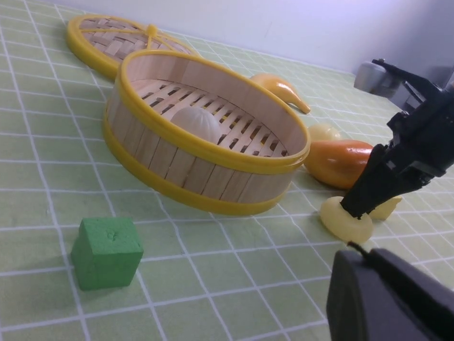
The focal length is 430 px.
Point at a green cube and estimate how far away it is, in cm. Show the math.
Position in the image: (107, 248)
Endpoints: (106, 218), (107, 287)
Span in pixels = sqrt((107 - 106)**2 + (287 - 218)**2) = 69 px
Real span ~ 4.6 cm
Depth = focal length * real span / span in pixels = 430 * 4.6 / 69 = 28.7 cm
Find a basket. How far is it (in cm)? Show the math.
Position in the image: (226, 177)
Endpoints: (113, 90), (291, 179)
Span in pixels = sqrt((291 - 113)**2 + (179 - 90)**2) = 199 px
Real span ~ 19.3 cm
Depth = focal length * real span / span in pixels = 430 * 19.3 / 199 = 41.7 cm
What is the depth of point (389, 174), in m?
0.413
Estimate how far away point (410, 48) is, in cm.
117.8
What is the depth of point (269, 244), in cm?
39.7
